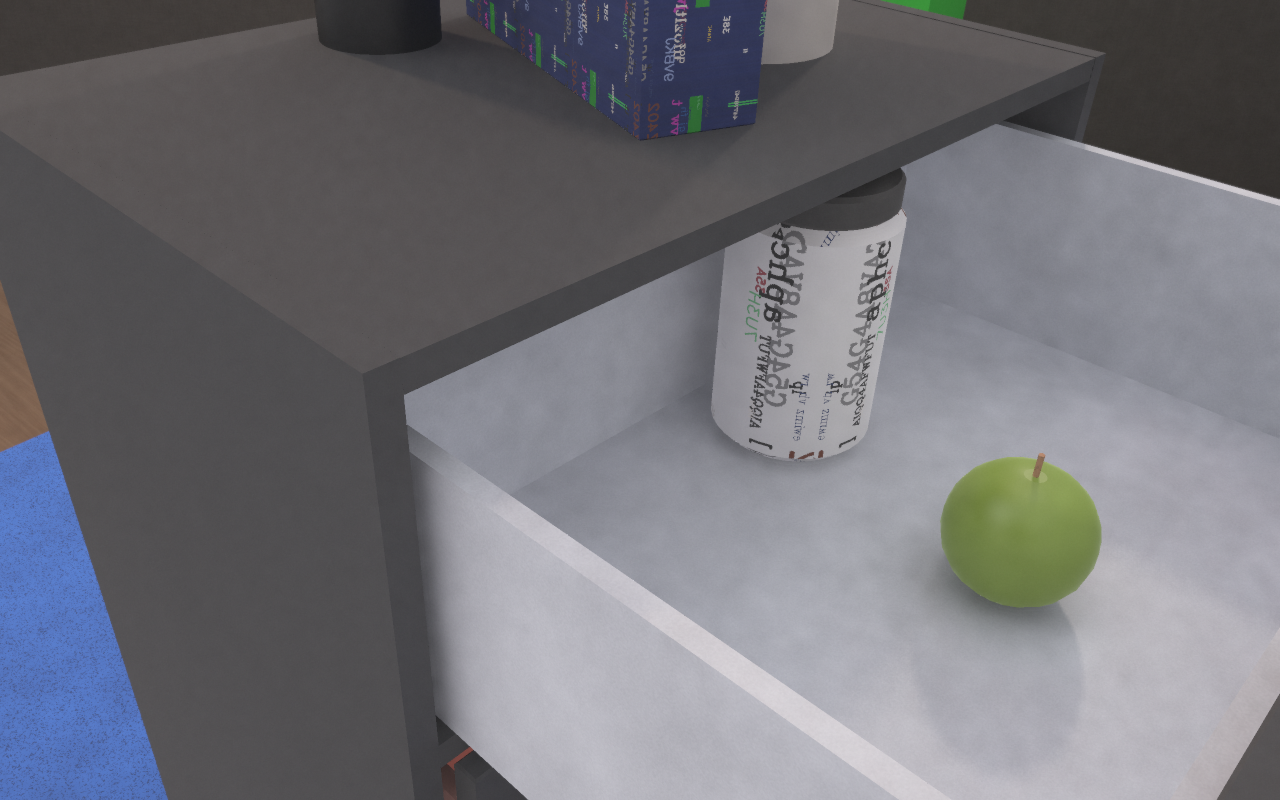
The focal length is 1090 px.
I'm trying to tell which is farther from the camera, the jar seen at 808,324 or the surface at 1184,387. the surface at 1184,387
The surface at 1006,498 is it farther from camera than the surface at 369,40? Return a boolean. false
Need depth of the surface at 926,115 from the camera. 473mm
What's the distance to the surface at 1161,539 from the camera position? 482mm
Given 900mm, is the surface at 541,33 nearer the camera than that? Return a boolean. true
